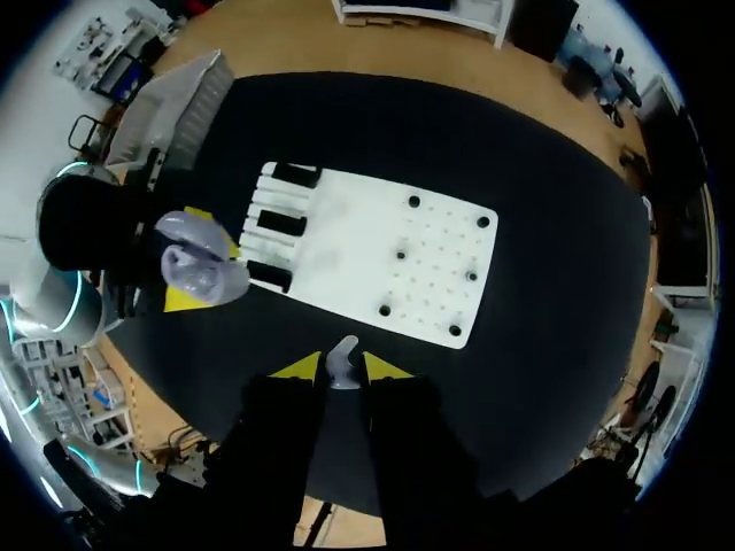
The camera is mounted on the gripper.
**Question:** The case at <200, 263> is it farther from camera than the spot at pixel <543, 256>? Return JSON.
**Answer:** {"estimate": false}

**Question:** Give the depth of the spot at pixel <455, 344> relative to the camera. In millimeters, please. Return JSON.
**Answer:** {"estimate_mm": 242}

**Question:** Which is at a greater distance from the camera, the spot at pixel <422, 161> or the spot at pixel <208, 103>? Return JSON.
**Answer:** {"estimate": "spot at pixel <208, 103>"}

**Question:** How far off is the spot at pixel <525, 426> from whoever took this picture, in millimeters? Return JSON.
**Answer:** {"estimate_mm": 220}

